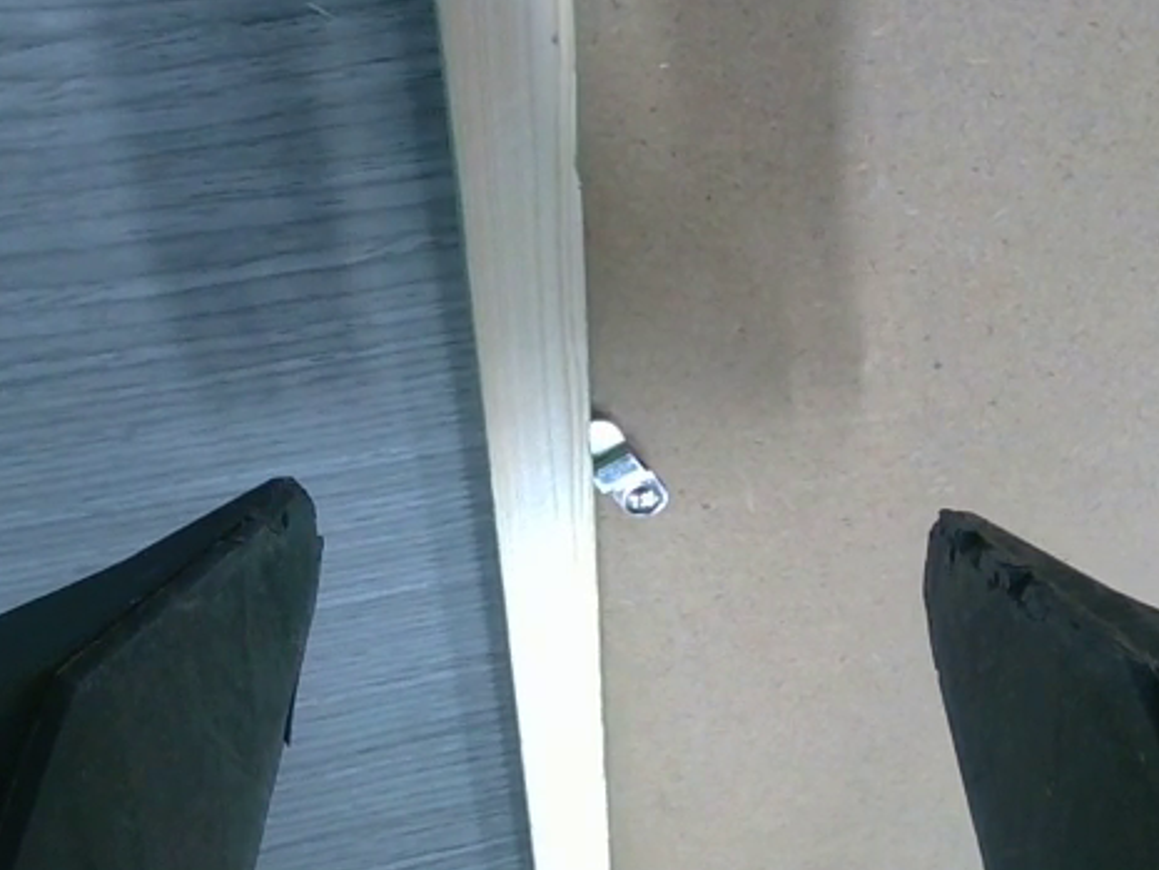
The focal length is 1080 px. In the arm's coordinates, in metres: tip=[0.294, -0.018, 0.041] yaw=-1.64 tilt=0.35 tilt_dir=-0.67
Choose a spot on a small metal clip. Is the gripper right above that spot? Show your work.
Small metal clip: at (626, 482)
Spot straight below the gripper: (590, 413)
Error right in the picture ≈ 0.006 m
Error up in the picture ≈ -0.018 m
Picture right, in the arm's axes = (cos(yaw), sin(yaw)) = (cos(-1.64), sin(-1.64)) = (-0.069, -0.998)
Picture up, in the arm's axes = (-sin(yaw), cos(yaw)) = (0.998, -0.069)
Move = error right * picture right + error up * picture up = 0.006 * (-0.069, -0.998) + (-0.018) * (0.998, -0.069) = (-0.018, -0.005) m
New position = tip + move = (0.294, -0.018) + (-0.018, -0.005) = (0.276, -0.023) m
Length of the move = sqrt((-0.018)^2 + (-0.005)^2) = 0.019 m
Lined up (within 0.02 m)? 0.019 < 0.02, so yes
